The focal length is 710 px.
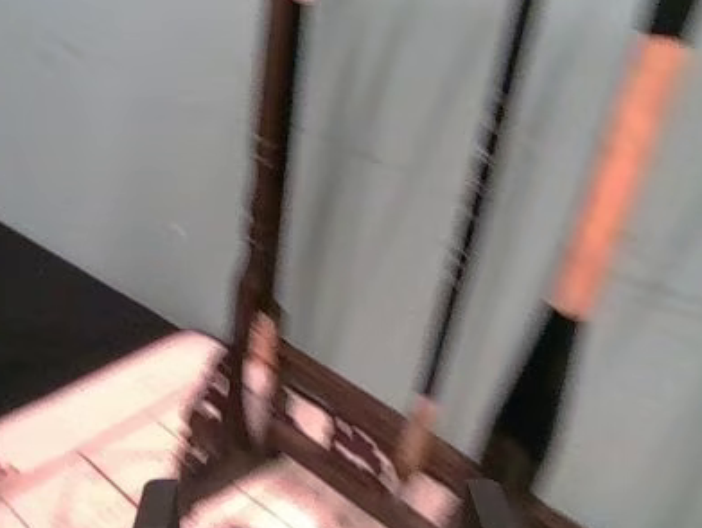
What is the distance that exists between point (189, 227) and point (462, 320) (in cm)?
22.1

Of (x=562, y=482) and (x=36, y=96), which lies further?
(x=36, y=96)

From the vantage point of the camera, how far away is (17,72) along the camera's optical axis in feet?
1.944

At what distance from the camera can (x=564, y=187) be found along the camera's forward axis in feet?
1.138

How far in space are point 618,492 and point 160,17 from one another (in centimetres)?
40.4

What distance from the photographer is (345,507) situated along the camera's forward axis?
0.396m

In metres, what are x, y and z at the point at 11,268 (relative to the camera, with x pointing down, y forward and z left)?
(0.004, 0.582, 0.291)

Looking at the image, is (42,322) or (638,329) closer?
(638,329)

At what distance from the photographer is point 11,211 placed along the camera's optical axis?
2.172 feet

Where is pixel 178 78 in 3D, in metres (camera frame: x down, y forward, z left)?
(-0.127, 0.478, 0.119)

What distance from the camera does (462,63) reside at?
359 mm

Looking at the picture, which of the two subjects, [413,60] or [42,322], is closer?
[413,60]

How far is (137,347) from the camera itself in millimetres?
504

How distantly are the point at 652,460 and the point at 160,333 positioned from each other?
0.339 metres

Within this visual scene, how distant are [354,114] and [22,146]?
14.60 inches

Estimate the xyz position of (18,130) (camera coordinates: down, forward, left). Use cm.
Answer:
(-12.1, 61.7, 30.1)

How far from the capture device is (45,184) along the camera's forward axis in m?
0.613

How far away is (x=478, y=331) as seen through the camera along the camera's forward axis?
0.397 meters

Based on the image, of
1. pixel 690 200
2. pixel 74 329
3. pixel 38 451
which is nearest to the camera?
pixel 690 200

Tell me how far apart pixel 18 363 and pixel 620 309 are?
1.246 feet

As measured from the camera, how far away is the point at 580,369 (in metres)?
0.370

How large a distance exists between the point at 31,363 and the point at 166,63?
8.97 inches

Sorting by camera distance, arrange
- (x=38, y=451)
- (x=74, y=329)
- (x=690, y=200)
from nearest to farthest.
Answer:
1. (x=690, y=200)
2. (x=38, y=451)
3. (x=74, y=329)
